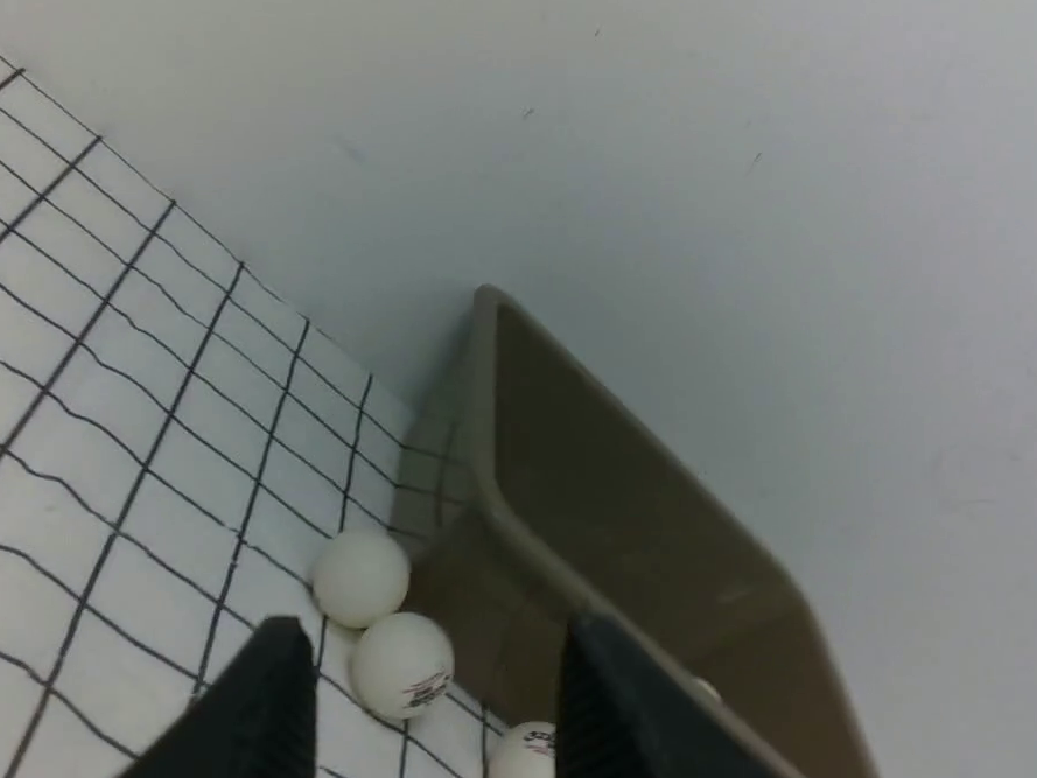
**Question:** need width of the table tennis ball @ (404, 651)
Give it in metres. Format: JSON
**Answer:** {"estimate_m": 0.042}

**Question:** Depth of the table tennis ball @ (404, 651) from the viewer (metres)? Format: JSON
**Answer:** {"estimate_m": 0.410}

